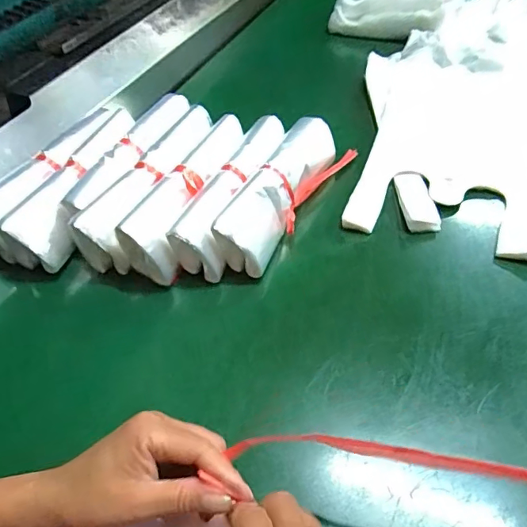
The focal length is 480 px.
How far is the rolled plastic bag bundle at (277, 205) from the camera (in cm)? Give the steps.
Endpoints: (329, 129), (226, 264)
Actual size ≈ 18.2 cm
Size in the image = √((329 - 226)² + (264 - 129)²) = 170 px
Distance = focal length × actual size / size in the image = 480 × 18.2 / 170 = 51.4 cm
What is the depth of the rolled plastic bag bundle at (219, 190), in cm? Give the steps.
Endpoints: (261, 117), (191, 274)
Actual size ≈ 18.4 cm
Size in the image = √((261 - 191)² + (274 - 117)²) = 172 px
Distance = focal length × actual size / size in the image = 480 × 18.4 / 172 = 51.3 cm
